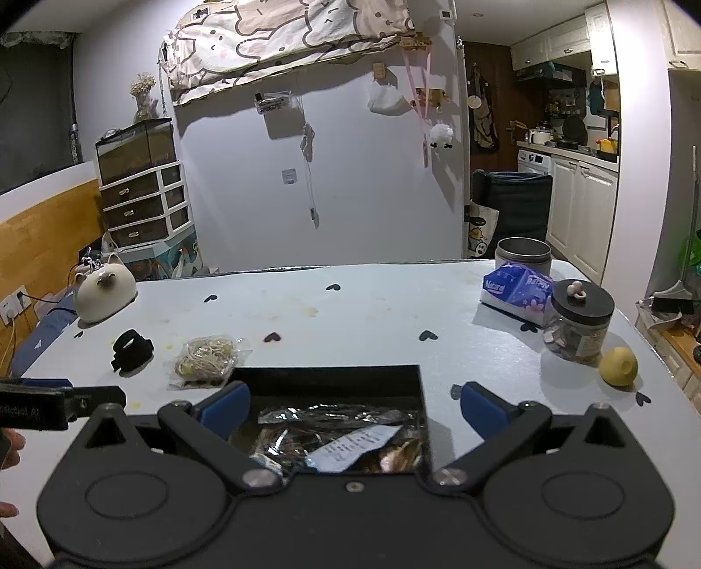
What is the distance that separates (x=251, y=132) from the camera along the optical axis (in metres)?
1.077

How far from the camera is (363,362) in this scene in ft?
1.388

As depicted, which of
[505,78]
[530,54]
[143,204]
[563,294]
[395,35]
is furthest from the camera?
[505,78]

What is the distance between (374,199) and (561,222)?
69.48 inches

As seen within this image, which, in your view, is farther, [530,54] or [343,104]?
[530,54]

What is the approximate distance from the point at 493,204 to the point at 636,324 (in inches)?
42.41

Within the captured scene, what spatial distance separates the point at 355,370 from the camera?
315mm

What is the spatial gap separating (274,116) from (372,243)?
0.631 metres

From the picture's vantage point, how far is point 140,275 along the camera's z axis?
1.048 m

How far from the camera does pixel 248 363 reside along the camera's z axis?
1.437 feet

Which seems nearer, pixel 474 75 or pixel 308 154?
pixel 308 154

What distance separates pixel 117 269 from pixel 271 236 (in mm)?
738

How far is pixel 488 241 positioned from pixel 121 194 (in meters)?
1.509

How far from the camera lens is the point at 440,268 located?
2.110 feet

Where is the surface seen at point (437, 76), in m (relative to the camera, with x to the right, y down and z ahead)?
(0.279, -0.802, 0.919)

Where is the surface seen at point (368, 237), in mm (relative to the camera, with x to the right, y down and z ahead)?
(40, -264, 1266)

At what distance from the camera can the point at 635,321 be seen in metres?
1.282

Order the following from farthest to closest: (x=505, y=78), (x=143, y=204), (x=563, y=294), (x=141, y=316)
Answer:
(x=505, y=78)
(x=143, y=204)
(x=141, y=316)
(x=563, y=294)

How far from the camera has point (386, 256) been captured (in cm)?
129.7

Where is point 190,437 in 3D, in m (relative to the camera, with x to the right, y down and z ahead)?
(-0.041, 0.032, 0.067)

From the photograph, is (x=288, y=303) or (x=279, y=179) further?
(x=279, y=179)

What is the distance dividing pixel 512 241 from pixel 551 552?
64.1 centimetres

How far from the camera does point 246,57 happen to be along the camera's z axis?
2.886 ft
